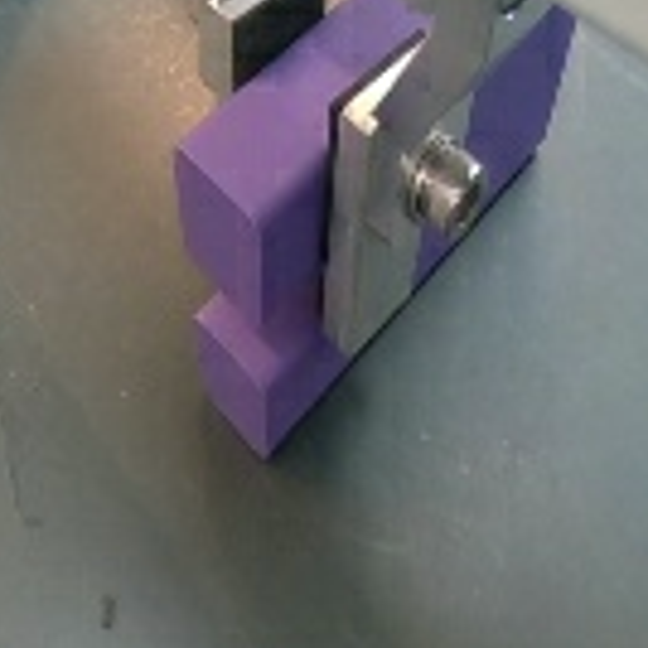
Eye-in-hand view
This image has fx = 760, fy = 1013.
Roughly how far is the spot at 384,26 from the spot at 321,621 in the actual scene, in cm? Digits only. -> 8.5
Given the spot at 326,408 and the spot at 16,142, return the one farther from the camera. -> spot at 16,142
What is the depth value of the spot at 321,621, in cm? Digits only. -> 14.3
